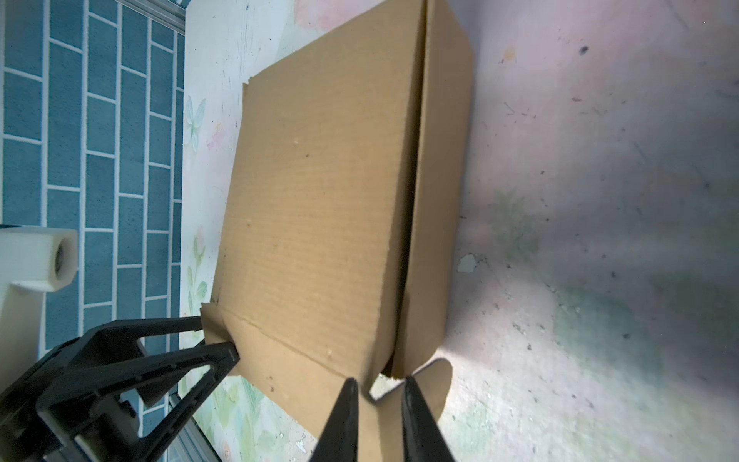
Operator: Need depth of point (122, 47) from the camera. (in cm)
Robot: roughly 48.6 cm
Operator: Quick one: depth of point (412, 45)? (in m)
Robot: roughly 0.108 m
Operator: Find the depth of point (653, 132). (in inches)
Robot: roughly 4.1 in
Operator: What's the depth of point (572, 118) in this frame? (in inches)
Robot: roughly 4.7 in
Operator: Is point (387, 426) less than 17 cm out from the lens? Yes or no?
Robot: yes
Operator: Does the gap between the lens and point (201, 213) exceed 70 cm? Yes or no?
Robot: no
